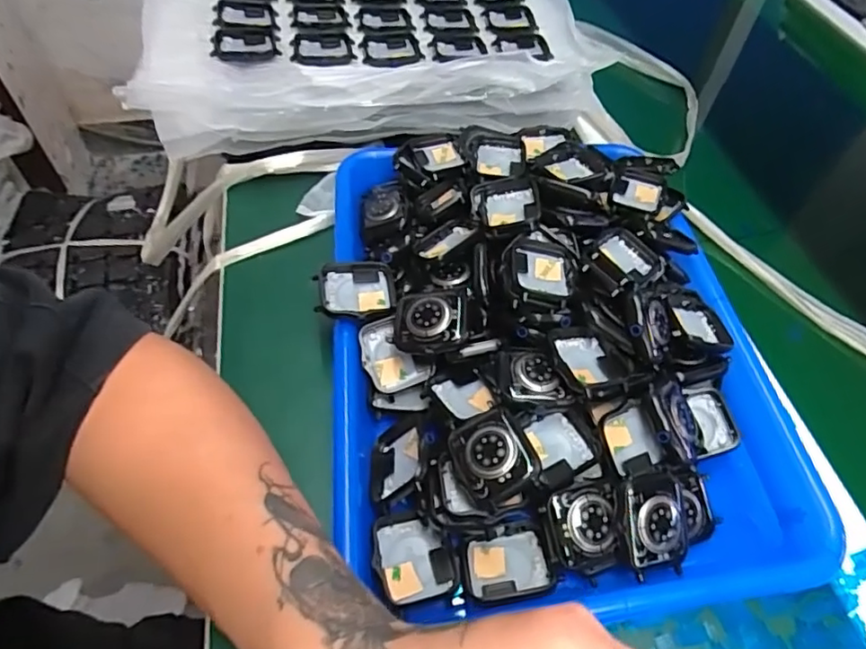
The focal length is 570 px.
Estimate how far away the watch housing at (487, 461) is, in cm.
28.2
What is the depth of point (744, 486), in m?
0.321
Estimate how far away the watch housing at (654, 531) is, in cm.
27.5
